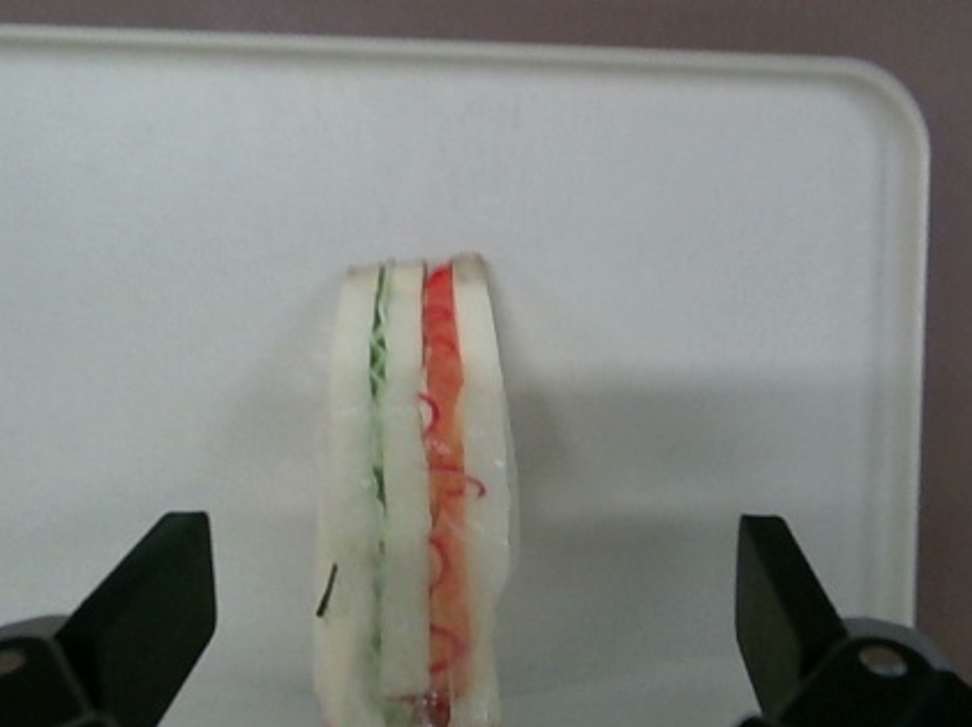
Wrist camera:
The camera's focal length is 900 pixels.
planar TCP move to the tray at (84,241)	Left: 13.9 cm, up: 3.1 cm.
the tray offset from fingertips along pointing direction	13.5 cm.
